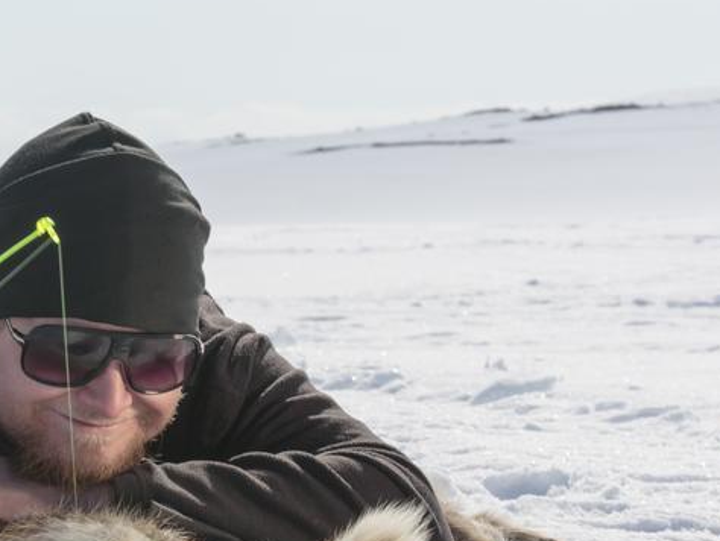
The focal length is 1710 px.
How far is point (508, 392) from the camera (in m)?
6.59
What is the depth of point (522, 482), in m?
4.77
